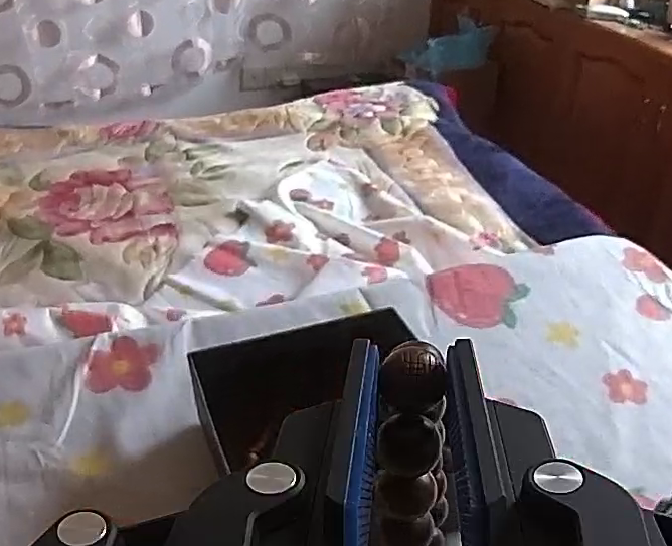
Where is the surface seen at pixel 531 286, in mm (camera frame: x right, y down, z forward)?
(158, 12, 486)

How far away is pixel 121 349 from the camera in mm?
413

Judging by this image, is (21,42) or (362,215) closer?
(362,215)

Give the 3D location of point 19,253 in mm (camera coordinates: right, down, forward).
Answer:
(-526, -19, 932)

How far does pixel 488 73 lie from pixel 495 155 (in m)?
0.77

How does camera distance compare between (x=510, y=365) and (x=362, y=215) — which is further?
(x=362, y=215)

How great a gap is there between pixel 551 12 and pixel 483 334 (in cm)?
156.9

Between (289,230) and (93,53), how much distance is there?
1.29m

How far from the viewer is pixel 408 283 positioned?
486 millimetres

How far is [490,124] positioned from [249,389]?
71.73 inches

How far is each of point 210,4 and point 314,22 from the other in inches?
15.01

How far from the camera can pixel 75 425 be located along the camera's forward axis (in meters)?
0.36

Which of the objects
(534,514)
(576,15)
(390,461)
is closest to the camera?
(534,514)

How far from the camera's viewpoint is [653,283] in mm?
491

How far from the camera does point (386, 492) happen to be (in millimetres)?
119

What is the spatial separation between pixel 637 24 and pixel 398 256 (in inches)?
47.56

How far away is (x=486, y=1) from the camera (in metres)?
1.92

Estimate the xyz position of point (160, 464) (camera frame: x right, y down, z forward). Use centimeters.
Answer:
(-10.3, 11.2, 34.0)

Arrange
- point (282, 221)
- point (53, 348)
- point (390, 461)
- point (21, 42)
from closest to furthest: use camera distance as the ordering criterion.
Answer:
point (390, 461)
point (53, 348)
point (282, 221)
point (21, 42)

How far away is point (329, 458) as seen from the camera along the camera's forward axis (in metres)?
0.09

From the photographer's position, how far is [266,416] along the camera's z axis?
364 millimetres

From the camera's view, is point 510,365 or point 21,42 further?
point 21,42

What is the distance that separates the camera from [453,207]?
1.10 meters
